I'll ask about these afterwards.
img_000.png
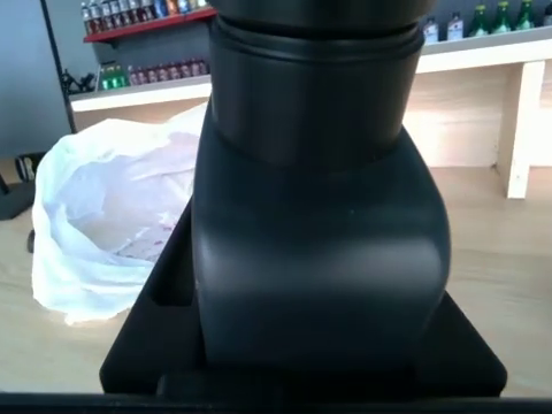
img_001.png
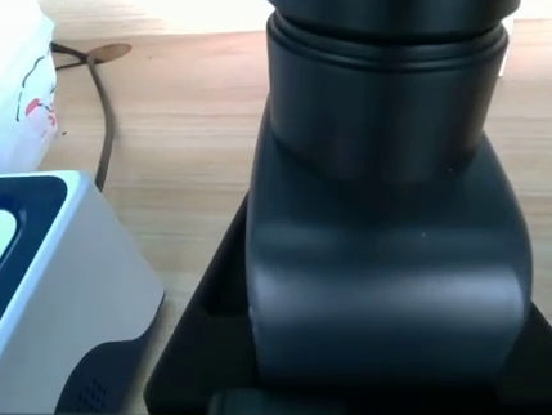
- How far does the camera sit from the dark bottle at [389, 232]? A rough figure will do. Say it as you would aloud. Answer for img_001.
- Six centimetres
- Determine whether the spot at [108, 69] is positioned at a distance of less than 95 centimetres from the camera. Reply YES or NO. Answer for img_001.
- YES
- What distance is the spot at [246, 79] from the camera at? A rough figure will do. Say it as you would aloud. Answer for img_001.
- Thirty-three centimetres
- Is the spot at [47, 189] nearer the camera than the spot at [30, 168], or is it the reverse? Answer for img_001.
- The spot at [47, 189]
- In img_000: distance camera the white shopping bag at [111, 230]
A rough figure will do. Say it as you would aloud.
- Fifty-three centimetres
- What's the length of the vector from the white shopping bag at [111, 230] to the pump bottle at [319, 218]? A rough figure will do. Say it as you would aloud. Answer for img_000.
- Fifty-three centimetres
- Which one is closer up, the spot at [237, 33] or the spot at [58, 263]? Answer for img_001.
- The spot at [58, 263]
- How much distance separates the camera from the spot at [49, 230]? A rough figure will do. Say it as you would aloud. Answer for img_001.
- Twelve centimetres
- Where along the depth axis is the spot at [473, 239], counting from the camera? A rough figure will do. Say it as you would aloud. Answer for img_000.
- Forty-one centimetres
